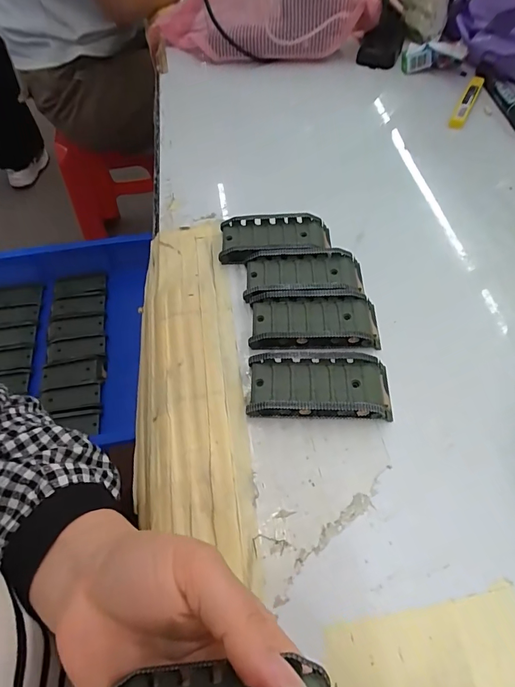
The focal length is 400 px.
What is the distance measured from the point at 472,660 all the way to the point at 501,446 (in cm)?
12.2

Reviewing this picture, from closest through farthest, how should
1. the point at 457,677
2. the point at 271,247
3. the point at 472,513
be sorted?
1. the point at 457,677
2. the point at 472,513
3. the point at 271,247

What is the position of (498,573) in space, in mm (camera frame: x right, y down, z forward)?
(135, 129, 223)

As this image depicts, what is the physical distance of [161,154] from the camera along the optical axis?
1.561 ft

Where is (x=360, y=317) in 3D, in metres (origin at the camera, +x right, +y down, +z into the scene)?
(0.079, -0.020, 0.304)

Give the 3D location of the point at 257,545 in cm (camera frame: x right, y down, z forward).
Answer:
(0.0, 11.8, 23.4)

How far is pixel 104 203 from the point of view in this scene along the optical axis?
1.215 m

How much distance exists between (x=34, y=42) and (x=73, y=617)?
38.02 inches

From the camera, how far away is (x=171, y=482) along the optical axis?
0.249 metres

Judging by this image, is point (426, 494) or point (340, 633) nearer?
point (340, 633)

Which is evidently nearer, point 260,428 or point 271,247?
point 260,428

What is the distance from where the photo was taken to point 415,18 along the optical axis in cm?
55.3

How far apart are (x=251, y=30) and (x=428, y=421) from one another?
53.5 cm

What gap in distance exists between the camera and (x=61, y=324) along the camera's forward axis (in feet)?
2.212

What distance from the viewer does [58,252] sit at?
0.681 meters

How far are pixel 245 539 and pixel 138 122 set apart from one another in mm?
889

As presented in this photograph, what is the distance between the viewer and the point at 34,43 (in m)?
0.757

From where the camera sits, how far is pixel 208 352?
29.5cm

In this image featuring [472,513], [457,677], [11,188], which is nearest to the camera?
[457,677]

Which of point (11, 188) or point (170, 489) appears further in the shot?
point (11, 188)

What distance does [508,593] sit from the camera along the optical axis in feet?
0.715

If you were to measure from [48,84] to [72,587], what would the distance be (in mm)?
939

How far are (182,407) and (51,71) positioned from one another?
84.7cm
